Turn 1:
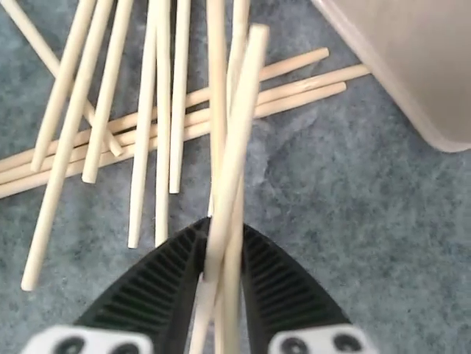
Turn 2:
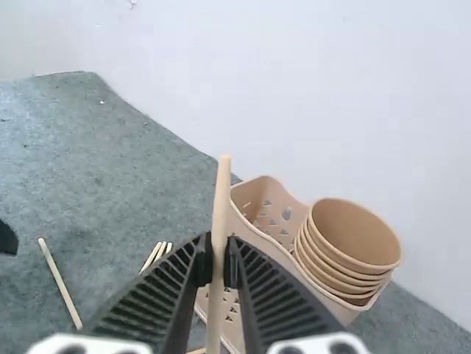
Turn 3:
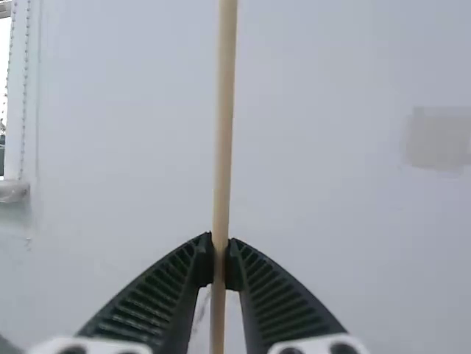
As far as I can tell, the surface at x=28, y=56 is 49.5 centimeters from the camera.
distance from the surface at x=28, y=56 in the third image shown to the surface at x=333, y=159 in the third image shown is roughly 46.9 centimeters
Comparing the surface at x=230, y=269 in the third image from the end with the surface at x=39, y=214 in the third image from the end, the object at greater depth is the surface at x=39, y=214 in the third image from the end.
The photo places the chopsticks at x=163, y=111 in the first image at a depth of 15.1 centimeters.
